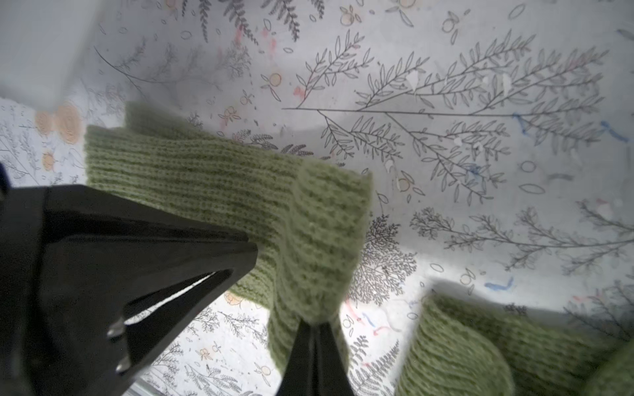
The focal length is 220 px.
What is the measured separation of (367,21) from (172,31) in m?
0.150

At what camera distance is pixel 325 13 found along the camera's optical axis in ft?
0.454

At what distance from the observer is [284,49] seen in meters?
0.149

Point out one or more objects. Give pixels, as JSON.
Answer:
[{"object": "scarf", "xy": [205, 185]}]

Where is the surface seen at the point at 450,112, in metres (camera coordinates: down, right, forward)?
(-0.045, 0.077, 0.126)

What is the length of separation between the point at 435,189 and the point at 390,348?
0.106 metres

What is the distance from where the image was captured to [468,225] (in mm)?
130

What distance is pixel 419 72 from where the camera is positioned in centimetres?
12.8

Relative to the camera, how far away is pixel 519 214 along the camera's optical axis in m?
0.122

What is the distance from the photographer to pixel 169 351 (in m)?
0.223

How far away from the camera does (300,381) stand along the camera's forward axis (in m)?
0.061

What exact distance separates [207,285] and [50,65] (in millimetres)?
285

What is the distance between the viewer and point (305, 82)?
14.8 centimetres

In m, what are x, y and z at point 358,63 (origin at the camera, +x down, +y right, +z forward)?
(-0.077, 0.027, 0.137)

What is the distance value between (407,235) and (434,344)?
58 millimetres

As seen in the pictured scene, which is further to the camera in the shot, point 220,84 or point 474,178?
point 220,84

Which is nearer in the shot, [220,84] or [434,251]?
[434,251]
